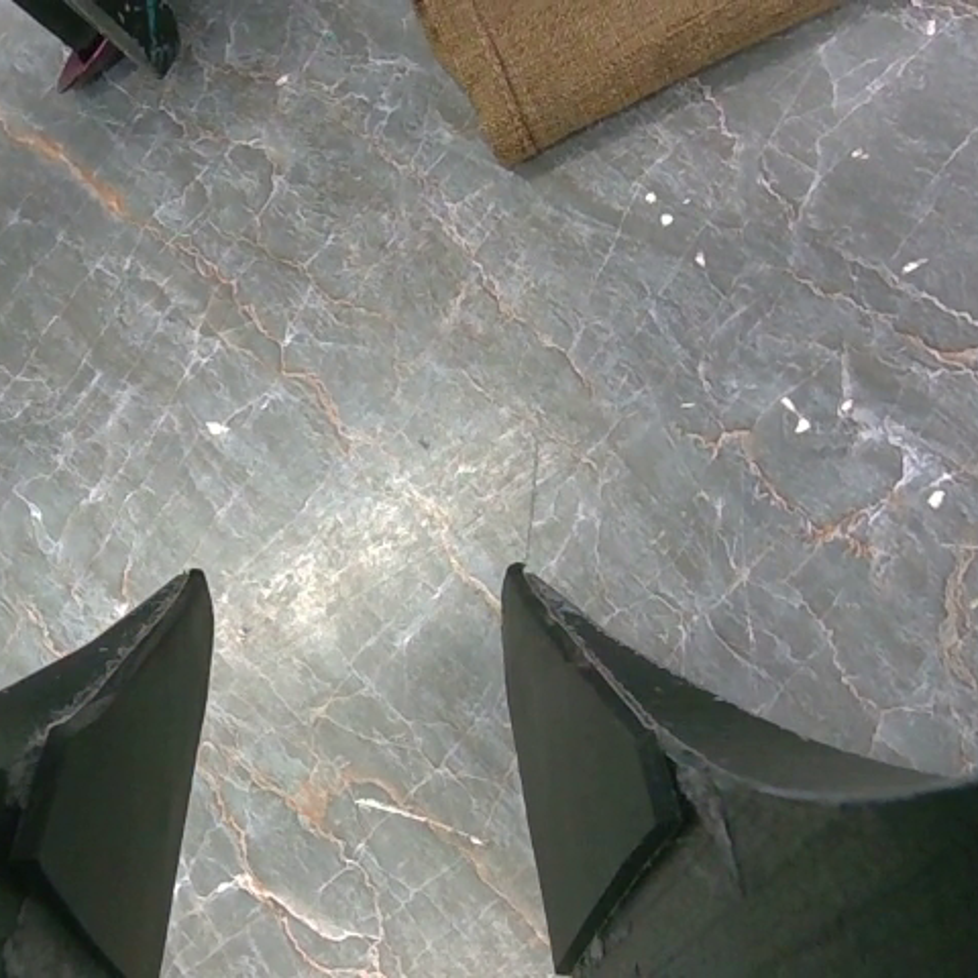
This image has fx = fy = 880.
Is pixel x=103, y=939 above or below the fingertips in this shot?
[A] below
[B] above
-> A
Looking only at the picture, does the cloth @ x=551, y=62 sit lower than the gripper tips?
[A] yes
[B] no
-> B
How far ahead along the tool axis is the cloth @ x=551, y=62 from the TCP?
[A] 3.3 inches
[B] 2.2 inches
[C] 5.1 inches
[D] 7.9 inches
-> C
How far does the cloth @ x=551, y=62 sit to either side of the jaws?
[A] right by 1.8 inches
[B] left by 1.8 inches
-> A
